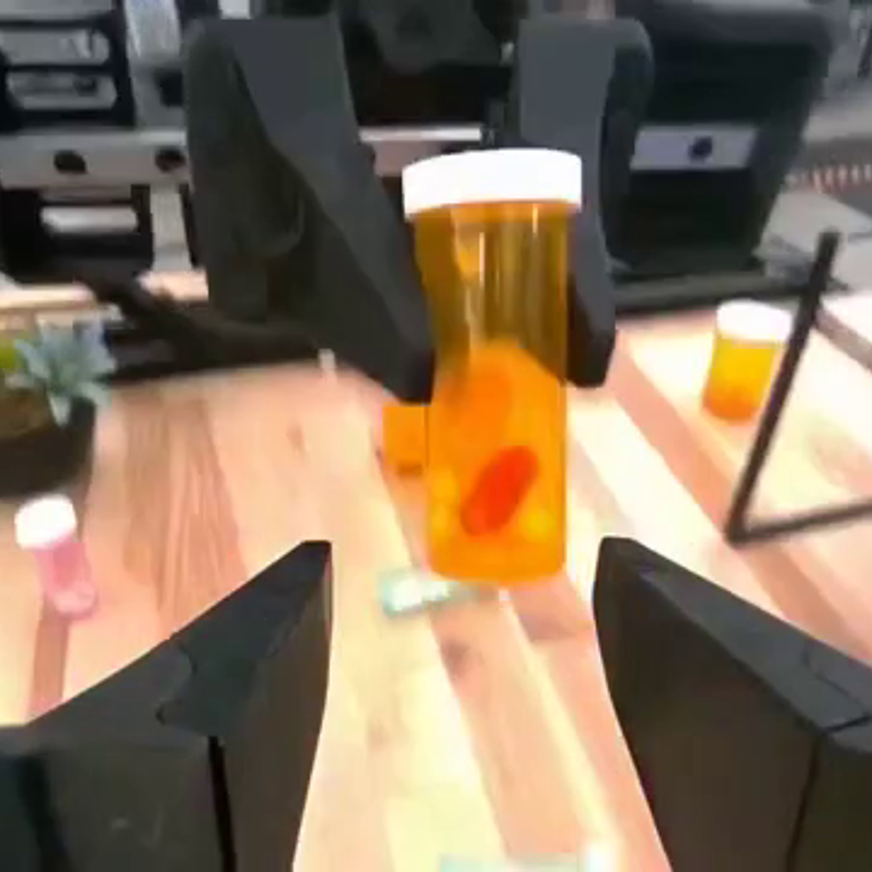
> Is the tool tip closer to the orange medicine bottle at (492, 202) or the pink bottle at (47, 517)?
the orange medicine bottle
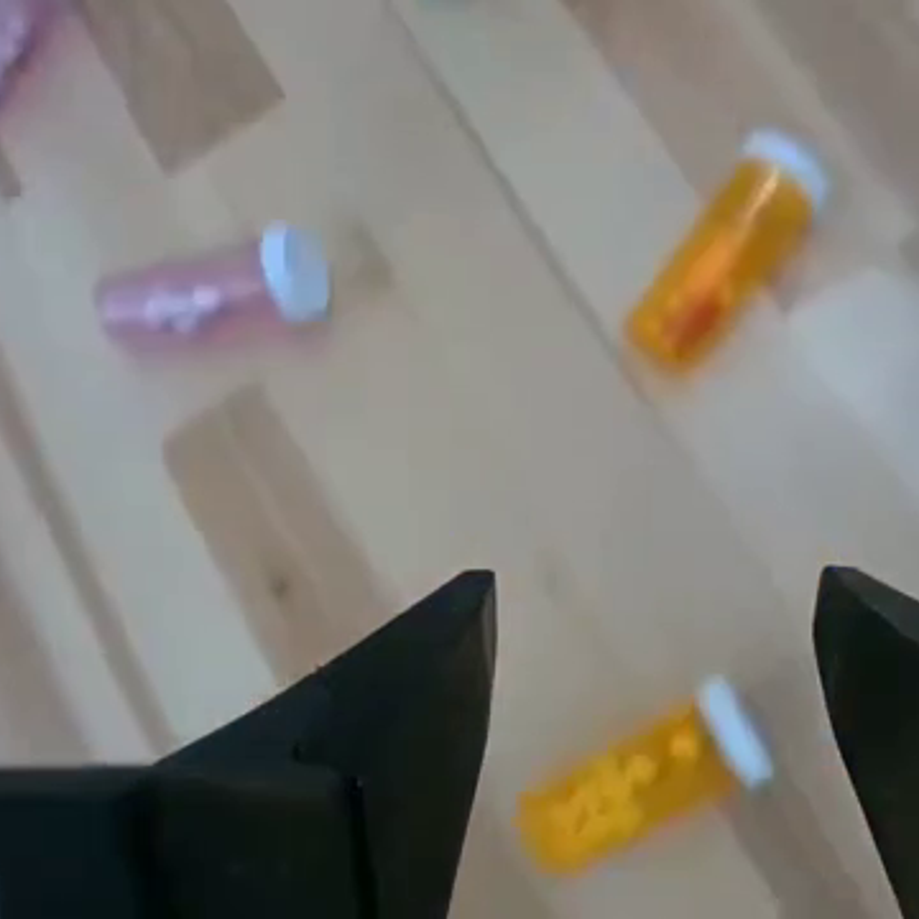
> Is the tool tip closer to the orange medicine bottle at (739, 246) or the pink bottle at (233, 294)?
the orange medicine bottle
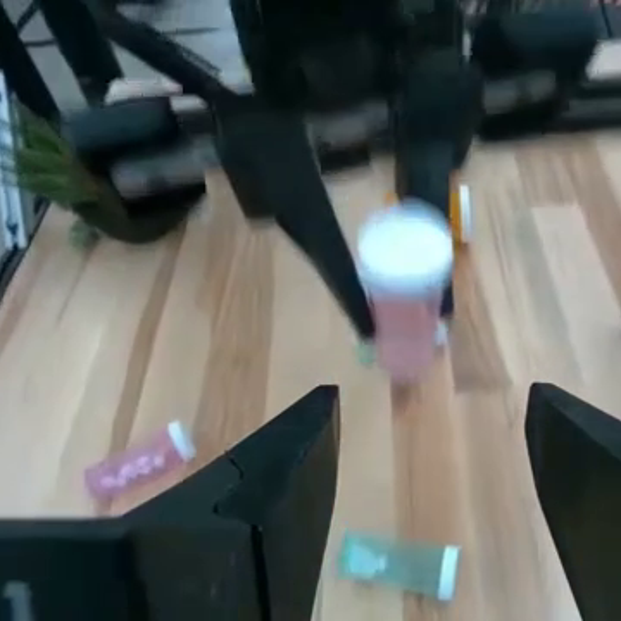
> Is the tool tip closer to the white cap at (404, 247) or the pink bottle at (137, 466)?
the white cap
